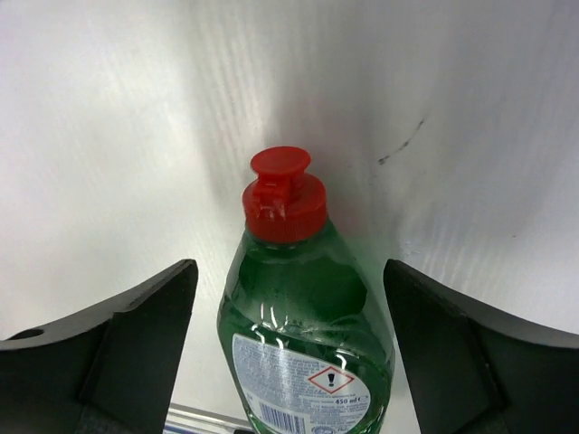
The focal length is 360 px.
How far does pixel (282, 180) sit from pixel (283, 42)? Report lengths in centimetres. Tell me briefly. The straight-line distance between pixel (283, 42) and pixel (282, 180) is 4.7 centimetres.
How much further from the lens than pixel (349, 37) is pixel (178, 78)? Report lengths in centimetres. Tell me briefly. Seen from the camera, pixel (178, 78) lies further off than pixel (349, 37) by about 2.3 centimetres.
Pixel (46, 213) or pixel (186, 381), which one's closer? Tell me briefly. Of pixel (186, 381) and pixel (46, 213), the lower depth value goes to pixel (46, 213).
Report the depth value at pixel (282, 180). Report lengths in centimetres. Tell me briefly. The range from the camera to pixel (282, 180) is 11.5 centimetres.
